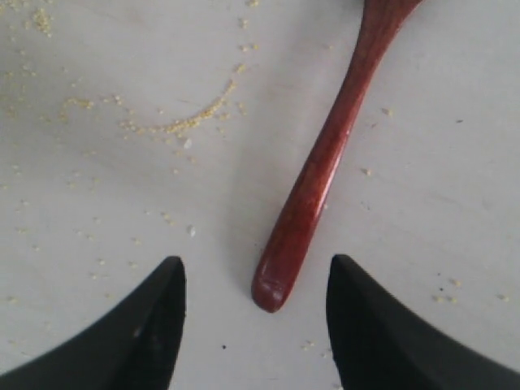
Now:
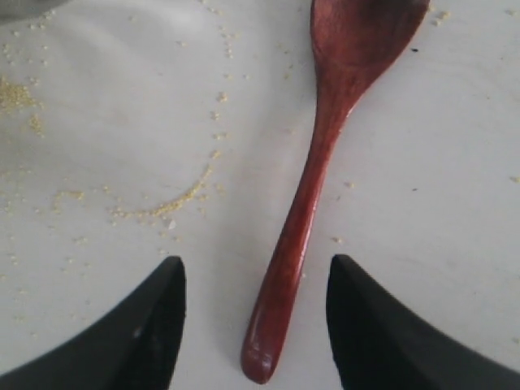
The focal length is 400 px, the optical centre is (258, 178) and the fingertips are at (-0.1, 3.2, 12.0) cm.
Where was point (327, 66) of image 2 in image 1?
out of view
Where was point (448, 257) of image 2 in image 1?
[486, 198]
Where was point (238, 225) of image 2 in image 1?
[260, 149]
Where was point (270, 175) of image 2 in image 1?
[299, 96]
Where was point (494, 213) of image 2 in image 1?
out of view
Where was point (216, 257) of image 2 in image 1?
[233, 182]
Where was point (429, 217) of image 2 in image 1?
[471, 153]
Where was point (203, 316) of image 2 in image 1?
[216, 243]
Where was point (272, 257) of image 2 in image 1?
[294, 186]
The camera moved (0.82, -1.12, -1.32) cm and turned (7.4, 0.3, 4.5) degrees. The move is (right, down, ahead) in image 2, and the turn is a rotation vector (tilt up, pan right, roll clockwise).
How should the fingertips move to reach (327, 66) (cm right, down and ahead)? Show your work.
Same point in image 1: out of view, so can't triangulate
Depth by eye ≈ 15.7 cm
Right of the camera = (x - centre x) × depth / focal length = (327 - 258) × 15.7 / 400 = 2.7 cm
Down from the camera = (y - centre y) × depth / focal length = (66 - 178) × 15.7 / 400 = -4.4 cm
From the fingertips = (right, down, depth) - fingertips = (2.7, -4.4, 15.7) - (-0.1, 3.2, 12.0) = (2.8, -7.6, 3.7) cm
Between the fingers? no
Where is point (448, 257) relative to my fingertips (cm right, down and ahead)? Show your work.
Same point in image 1: (486, 198)
Lens distortion: small
Without the rotation = (486, 198) rotated by (-7.4, -0.3, -4.5) degrees = (489, 232)
Shift in x = 489 - 448 = 41 px
Pixels from centre = 489 - 258 = 231 px
Depth = (focal length × move right - pixels from centre × move ahead) / shift = (400 × 0.82 - 231 × (-1.32)) / 41 = (328 - (-304.92)) / 41 = 632.92 / 41 = 15.4 cm
Right of the camera = (x - centre x) × depth / focal length = (448 - 258) × 15.4 / 400 = 7.3 cm
Down from the camera = (y - centre y) × depth / focal length = (257 - 178) × 15.4 / 400 = 3.0 cm
From the fingertips = (right, down, depth) - fingertips = (7.3, 3.0, 15.4) - (-0.1, 3.2, 12.0) = (7.4, -0.2, 3.4) cm
Between the fingers? no
